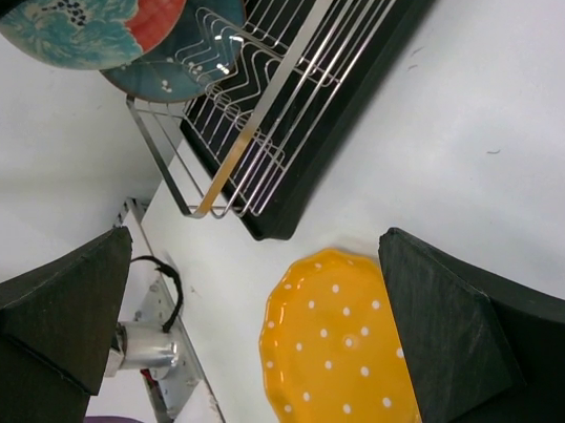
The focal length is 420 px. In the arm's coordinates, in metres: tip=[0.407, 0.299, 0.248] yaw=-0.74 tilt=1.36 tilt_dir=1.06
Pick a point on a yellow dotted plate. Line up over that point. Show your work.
Yellow dotted plate: at (331, 352)
Spot straight below the gripper: (511, 292)
Error right in the image ≈ -0.172 m
Error up in the image ≈ -0.039 m
Image right, in the arm's axes = (cos(yaw), sin(yaw)) = (cos(-0.74), sin(-0.74)) = (0.738, -0.674)
Image up, in the arm's axes = (-sin(yaw), cos(yaw)) = (0.674, 0.738)
Move = error right · image right + error up · image up = -0.172 · (0.738, -0.674) + (-0.039) · (0.674, 0.738) = (-0.153, 0.087) m
Target = tip + move = (0.407, 0.299) + (-0.153, 0.087) = (0.254, 0.386) m
Distance to move = √((-0.153)² + 0.087²) = 0.176 m
Already lined up (within 0.02 m)? 0.176 ≥ 0.02, so no
